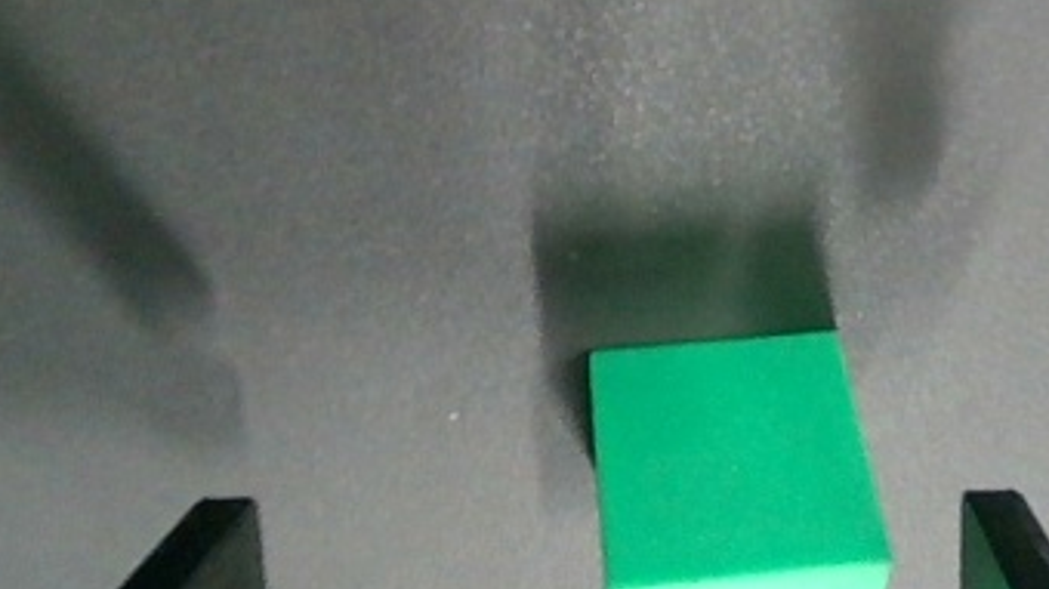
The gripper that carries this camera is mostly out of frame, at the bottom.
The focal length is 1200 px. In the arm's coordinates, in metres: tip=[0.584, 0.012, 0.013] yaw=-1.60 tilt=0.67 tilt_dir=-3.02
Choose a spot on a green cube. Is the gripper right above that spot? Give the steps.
Green cube: pixel (738, 507)
Going straight down, the gripper lands at: (616, 573)
Offset right in the image ≈ 0.015 m
Offset up in the image ≈ 0.021 m
Image right, in the arm's axes = (cos(yaw), sin(yaw)) = (cos(-1.60), sin(-1.60)) = (-0.029, -1.000)
Image up, in the arm's axes = (-sin(yaw), cos(yaw)) = (1.000, -0.029)
Move = offset right × image right + offset up × image up = 0.015 × (-0.029, -1.000) + 0.021 × (1.000, -0.029) = (0.021, -0.016) m
Goal = tip + move = (0.584, 0.012) + (0.021, -0.016) = (0.605, -0.004) m
Length of the move = √(0.021² + (-0.016)²) = 0.026 m
Lined up (within 0.02 m)? 0.026 ≥ 0.02, so no
